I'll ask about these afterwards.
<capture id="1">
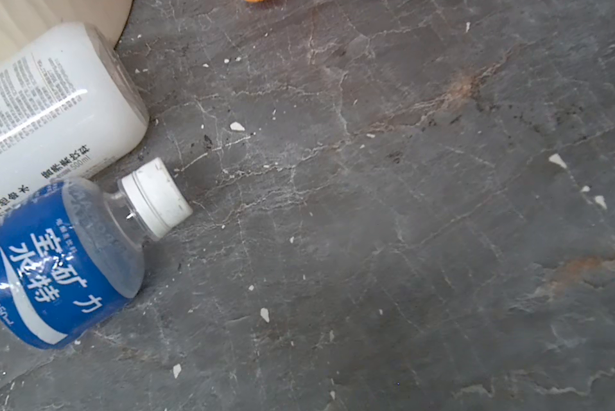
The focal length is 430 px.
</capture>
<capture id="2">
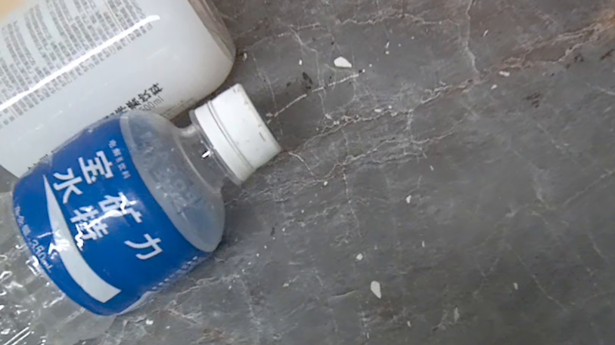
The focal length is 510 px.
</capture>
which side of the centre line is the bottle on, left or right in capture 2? left
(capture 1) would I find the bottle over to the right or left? left
